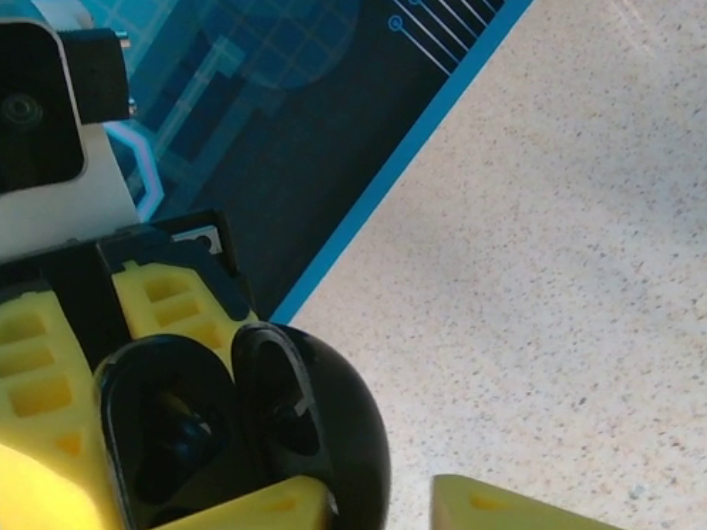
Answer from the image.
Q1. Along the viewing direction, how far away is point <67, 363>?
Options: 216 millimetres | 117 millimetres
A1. 117 millimetres

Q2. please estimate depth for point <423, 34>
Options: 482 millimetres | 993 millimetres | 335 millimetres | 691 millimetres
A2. 691 millimetres

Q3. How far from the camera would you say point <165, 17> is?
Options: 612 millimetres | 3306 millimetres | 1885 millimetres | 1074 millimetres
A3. 612 millimetres

